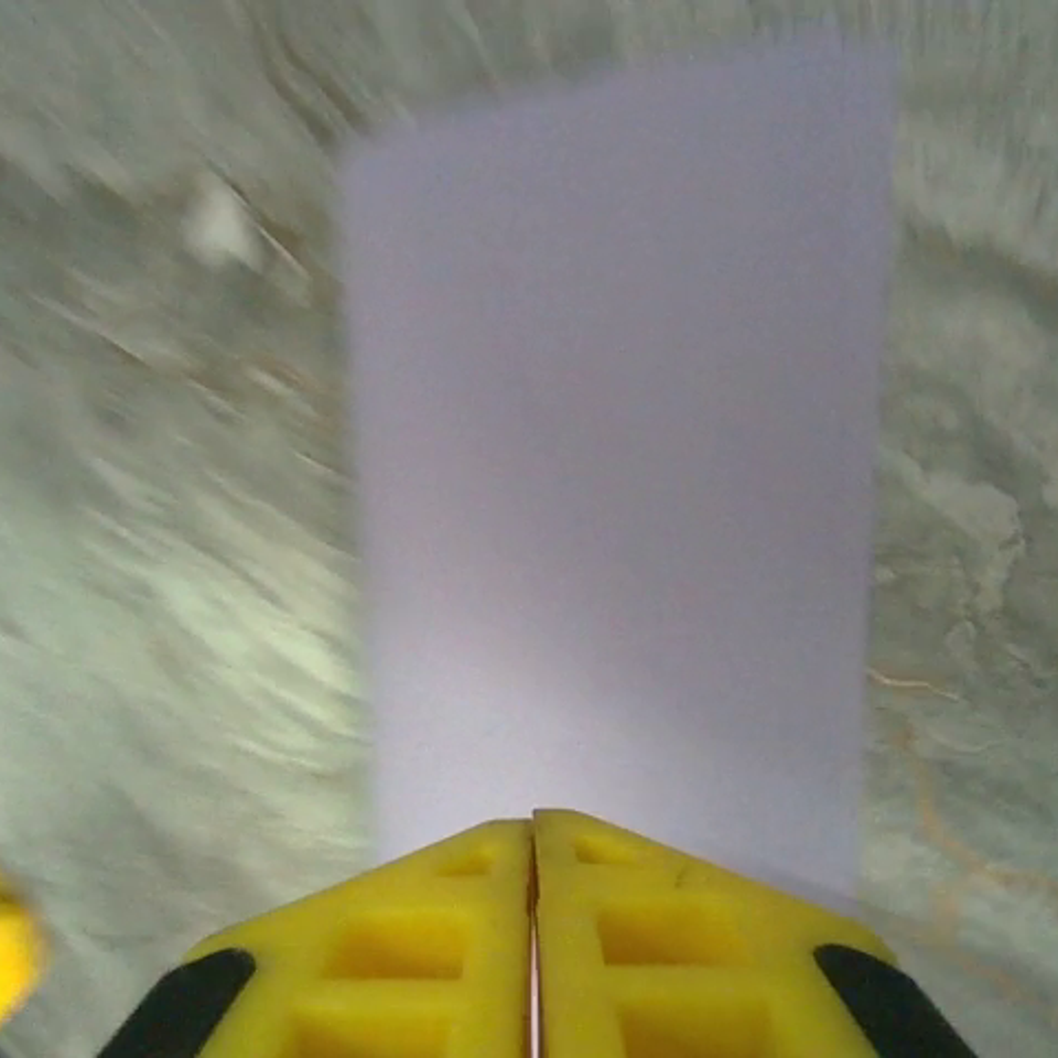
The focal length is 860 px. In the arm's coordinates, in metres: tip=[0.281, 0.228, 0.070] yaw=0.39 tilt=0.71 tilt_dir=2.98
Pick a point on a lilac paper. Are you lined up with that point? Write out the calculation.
Lilac paper: at (618, 281)
Going straight down, the gripper lands at: (735, 721)
Gap right in the picture ≈ -0.020 m
Gap up in the picture ≈ 0.071 m
Picture right, in the arm's axes = (cos(yaw), sin(yaw)) = (cos(0.39), sin(0.39)) = (0.925, 0.380)
Picture up, in the arm's axes = (-sin(yaw), cos(yaw)) = (-0.380, 0.925)
Move = gap right × picture right + gap up × picture up = -0.020 × (0.925, 0.380) + 0.071 × (-0.380, 0.925) = (-0.045, 0.058) m
Target = tip + move = (0.281, 0.228) + (-0.045, 0.058) = (0.236, 0.286) m
Length of the move = √((-0.045)² + 0.058²) = 0.073 m
Lined up (within 0.02 m)? 0.073 ≥ 0.02, so no
